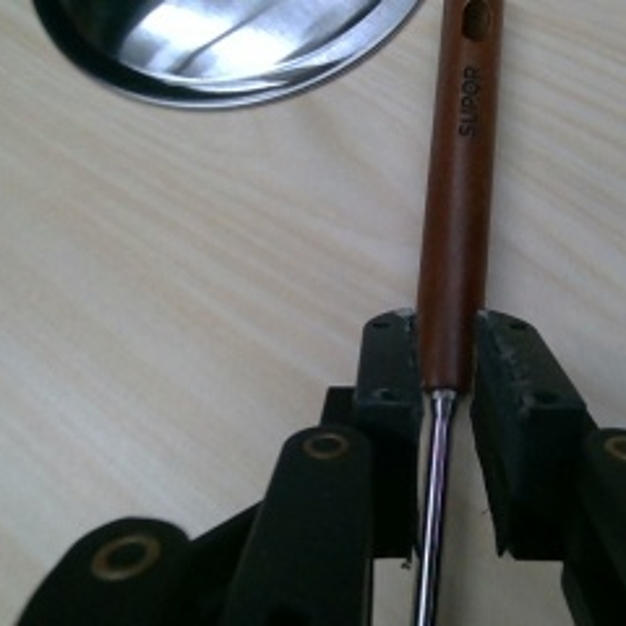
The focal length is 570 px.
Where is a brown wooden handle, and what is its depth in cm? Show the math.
Pixel: (462, 136)
Edges: (429, 192), (489, 197)
Size in the image = √((489 - 429)² + (197 - 192)²) = 60 px
Physical size ≈ 1.6 cm
Distance from the camera = focal length · physical size / size in the image = 570 · 1.6 / 60 = 15.2 cm
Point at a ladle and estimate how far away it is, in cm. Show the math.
Pixel: (186, 53)
Edges: (63, 54), (369, 54)
Size in the image = 369 - 63 = 306 px
Physical size ≈ 10.3 cm
Distance from the camera = focal length · physical size / size in the image = 570 · 10.3 / 306 = 19.2 cm
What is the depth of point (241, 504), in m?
0.149
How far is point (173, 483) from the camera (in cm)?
15.2
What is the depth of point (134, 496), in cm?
15.2
